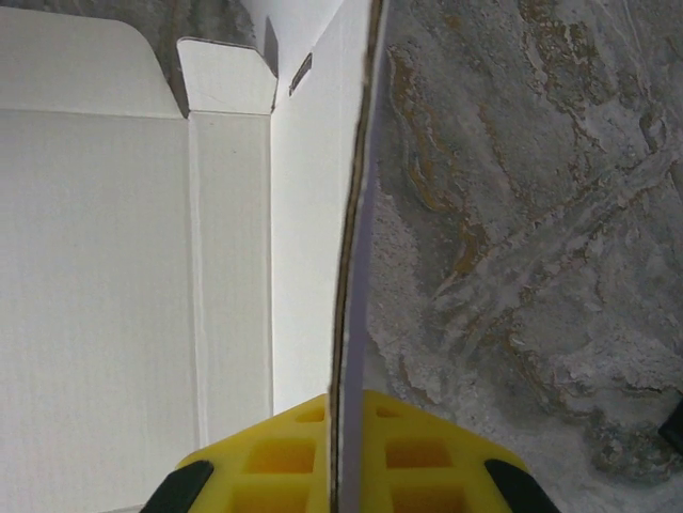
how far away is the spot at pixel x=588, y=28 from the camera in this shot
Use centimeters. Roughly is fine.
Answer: 24 cm.
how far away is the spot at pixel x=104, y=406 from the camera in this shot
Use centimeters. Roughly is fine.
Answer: 19 cm.
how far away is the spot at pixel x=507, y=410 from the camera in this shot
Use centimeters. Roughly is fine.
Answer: 26 cm.
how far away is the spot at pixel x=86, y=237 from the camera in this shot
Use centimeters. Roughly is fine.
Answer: 18 cm.
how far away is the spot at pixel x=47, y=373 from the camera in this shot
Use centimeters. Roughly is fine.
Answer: 19 cm.
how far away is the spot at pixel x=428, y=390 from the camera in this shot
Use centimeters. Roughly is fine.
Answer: 24 cm.
